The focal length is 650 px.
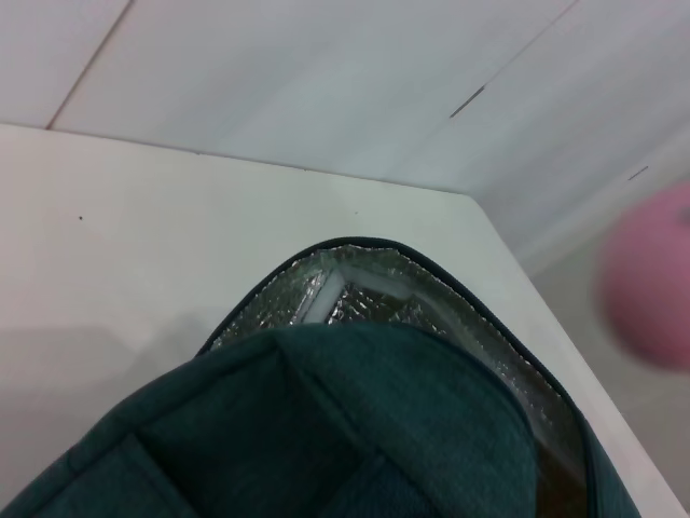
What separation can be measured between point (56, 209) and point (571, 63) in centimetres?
54.9

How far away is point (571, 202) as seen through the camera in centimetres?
123.1

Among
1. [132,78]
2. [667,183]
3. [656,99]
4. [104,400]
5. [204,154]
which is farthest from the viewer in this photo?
[667,183]

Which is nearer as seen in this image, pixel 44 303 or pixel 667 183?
pixel 44 303

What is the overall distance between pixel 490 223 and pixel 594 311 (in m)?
0.954

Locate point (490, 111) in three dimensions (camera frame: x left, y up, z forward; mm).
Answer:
(-162, 161, 706)

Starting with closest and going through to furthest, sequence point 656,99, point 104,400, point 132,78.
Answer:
point 104,400, point 132,78, point 656,99

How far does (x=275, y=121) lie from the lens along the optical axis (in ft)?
1.723

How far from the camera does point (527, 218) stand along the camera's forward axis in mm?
1177

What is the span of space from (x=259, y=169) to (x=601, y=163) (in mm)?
744

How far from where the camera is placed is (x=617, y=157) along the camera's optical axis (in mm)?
1111

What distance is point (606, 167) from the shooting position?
3.737 feet

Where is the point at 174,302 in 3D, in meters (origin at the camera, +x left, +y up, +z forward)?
(0.101, -0.025, 0.406)

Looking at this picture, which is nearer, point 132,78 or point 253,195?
point 132,78

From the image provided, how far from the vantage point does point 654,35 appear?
74.2 centimetres

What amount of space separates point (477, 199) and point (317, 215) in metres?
0.419

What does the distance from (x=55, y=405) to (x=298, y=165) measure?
0.346 meters

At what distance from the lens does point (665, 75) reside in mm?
874

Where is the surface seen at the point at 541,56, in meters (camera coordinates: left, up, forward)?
(-0.200, 0.203, 0.652)

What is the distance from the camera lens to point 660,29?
2.416ft

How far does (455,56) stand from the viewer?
0.572 meters

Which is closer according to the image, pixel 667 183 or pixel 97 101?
pixel 97 101

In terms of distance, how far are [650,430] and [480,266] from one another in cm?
114.3
